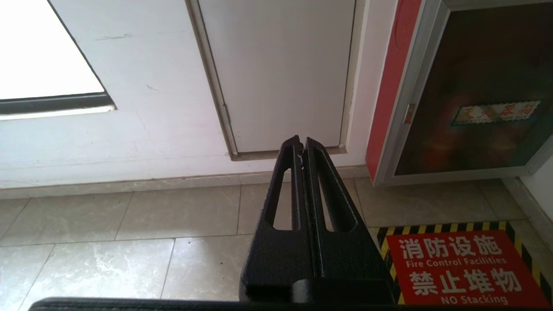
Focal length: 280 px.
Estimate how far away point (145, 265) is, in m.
1.27
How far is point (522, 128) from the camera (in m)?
1.05
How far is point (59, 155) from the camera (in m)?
1.37
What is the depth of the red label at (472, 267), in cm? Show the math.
Actual span ≈ 51.8 cm
Edge pixels: (394, 266), (527, 269)
Apparent span = √((527 - 394)² + (269 - 266)²) = 133 px
Distance = focal length × actual span / apparent span = 280 × 51.8 / 133 = 109.1 cm
